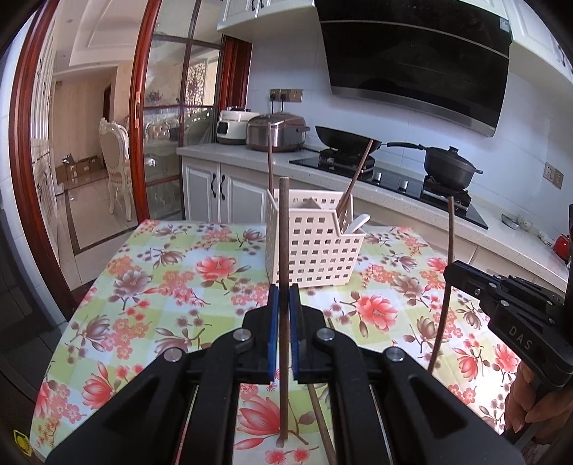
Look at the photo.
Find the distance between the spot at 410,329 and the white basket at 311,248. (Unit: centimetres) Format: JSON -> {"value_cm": 21.6}
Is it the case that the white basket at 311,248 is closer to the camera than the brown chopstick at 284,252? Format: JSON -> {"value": false}
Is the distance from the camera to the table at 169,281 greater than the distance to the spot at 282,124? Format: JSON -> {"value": false}
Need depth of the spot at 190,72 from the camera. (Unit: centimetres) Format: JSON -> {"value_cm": 115.3}
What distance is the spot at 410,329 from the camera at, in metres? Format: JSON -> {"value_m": 0.301}
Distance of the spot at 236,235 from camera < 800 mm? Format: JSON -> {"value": true}
